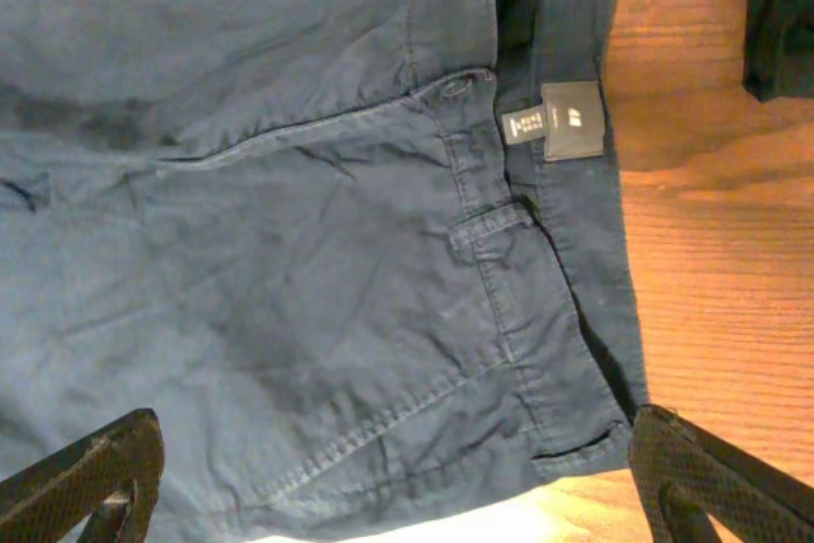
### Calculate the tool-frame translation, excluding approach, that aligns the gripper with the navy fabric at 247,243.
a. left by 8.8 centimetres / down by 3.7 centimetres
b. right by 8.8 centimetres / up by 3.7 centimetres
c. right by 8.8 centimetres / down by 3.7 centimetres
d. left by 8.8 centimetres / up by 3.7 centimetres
a

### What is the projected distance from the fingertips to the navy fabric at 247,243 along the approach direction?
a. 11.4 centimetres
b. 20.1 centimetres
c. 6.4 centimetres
b

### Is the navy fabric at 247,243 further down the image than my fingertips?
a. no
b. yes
a

